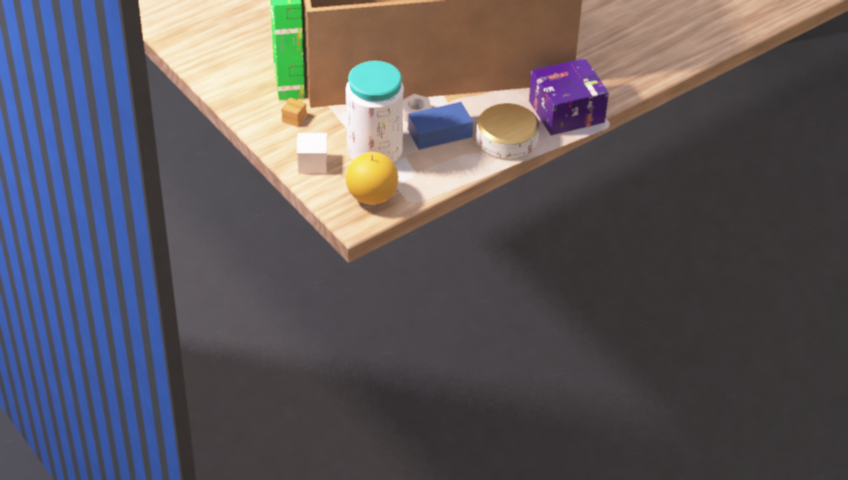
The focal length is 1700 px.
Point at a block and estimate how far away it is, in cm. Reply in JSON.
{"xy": [440, 125], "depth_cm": 233.4}
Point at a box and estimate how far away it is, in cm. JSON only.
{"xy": [568, 96], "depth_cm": 234.0}
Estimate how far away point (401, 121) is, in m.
2.282
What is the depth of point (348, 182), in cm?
223.7
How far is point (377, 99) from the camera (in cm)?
222.5
